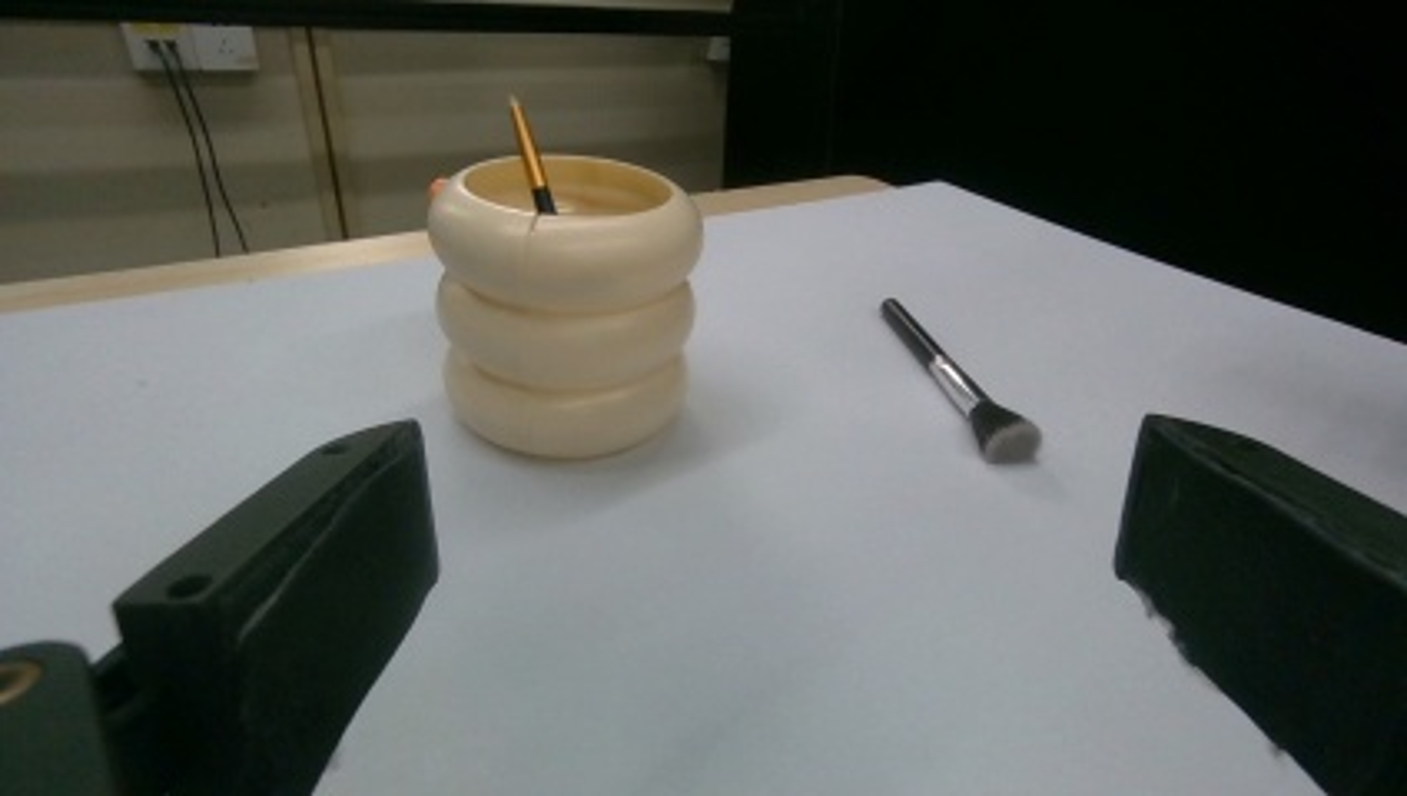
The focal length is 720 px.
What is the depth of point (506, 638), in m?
0.216
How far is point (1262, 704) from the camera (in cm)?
7.2
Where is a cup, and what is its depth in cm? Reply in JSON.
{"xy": [565, 300], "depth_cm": 24.6}
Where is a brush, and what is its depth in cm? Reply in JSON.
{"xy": [1010, 436], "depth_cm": 31.4}
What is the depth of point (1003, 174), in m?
1.170
